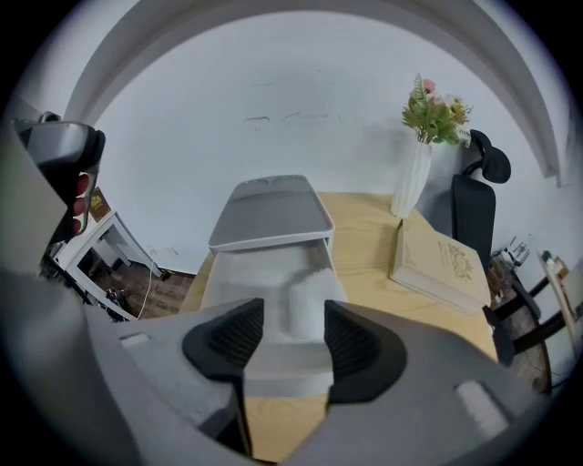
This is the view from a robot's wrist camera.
the yellow wood table at pixel (x=364, y=238) camera range	30.7 centimeters
the grey box at pixel (x=270, y=213) camera depth	25.0 centimeters
3D dist the yellow wood table at pixel (x=364, y=238) to the white vase at pixel (x=412, y=177)	21.0 centimeters
sensor-to-spot at pixel (x=288, y=249) distance	27.7 centimeters
the white vase at pixel (x=412, y=177) depth (from camera)	27.6 centimeters
3D dist the open drawer at pixel (x=233, y=274) to the grey box at pixel (x=270, y=213)	13.3 centimeters
camera-to-open drawer at pixel (x=233, y=274) distance	24.0 centimeters
Euclidean the spot at pixel (x=259, y=223)–the spot at pixel (x=400, y=300)	28.3 centimeters
